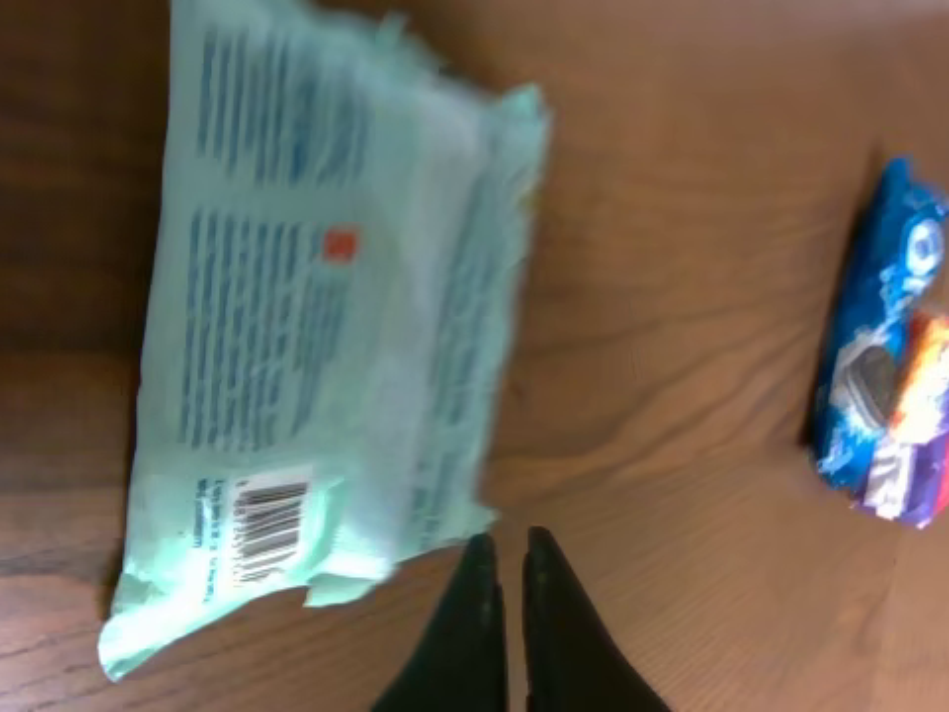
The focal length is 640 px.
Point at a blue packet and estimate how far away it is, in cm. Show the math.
Pixel: (900, 244)
Edge pixels: (824, 476), (920, 183)
Span in the image = √((920 - 824)² + (476 - 183)²) = 308 px
Real span ≈ 18.9 cm
Depth = focal length × real span / span in the image = 640 × 18.9 / 308 = 39.3 cm
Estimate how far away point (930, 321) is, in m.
0.383
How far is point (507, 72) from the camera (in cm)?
18.6
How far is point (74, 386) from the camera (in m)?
0.120
